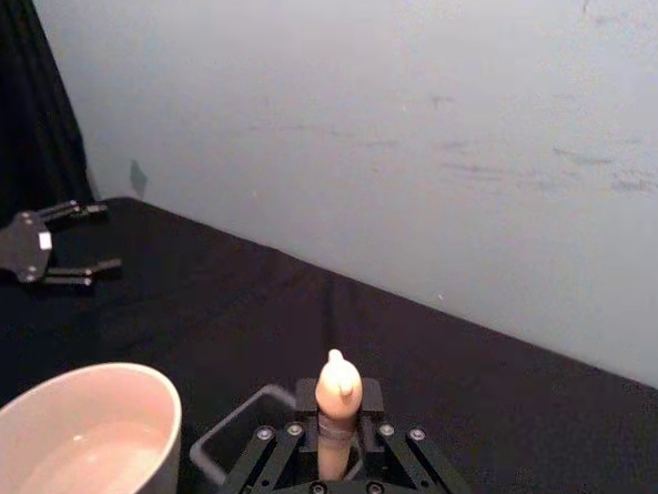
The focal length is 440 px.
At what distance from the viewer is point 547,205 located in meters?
0.369

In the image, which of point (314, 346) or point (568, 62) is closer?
point (568, 62)

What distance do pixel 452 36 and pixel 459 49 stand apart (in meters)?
0.013

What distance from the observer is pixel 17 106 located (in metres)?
0.834

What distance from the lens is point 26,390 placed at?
1.290 ft

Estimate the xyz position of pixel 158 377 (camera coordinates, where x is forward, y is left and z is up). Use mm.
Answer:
(300, 120, -92)

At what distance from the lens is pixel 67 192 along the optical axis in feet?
3.022

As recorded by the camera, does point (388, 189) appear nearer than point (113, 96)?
Yes

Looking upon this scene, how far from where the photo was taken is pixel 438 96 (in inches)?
15.43

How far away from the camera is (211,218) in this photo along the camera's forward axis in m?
0.707

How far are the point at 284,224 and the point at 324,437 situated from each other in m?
0.461

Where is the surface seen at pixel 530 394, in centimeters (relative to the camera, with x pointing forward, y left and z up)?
(36.5, -16.8, -12.3)

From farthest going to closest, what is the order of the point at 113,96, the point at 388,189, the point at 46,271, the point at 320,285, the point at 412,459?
the point at 113,96 > the point at 320,285 > the point at 388,189 > the point at 46,271 > the point at 412,459

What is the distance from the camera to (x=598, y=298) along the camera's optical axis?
37.2cm

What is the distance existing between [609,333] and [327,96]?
1.148ft

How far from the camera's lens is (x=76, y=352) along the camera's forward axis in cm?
44.1

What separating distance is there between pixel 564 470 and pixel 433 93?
31.5cm

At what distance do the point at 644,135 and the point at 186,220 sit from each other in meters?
0.624

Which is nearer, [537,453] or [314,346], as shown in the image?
[537,453]

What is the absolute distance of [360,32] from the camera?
41.6 centimetres

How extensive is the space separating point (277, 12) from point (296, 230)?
0.846 feet

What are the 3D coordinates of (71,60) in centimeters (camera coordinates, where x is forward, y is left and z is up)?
(80.2, 48.1, 34.9)

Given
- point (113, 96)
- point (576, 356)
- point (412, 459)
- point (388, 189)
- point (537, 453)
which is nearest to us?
point (412, 459)
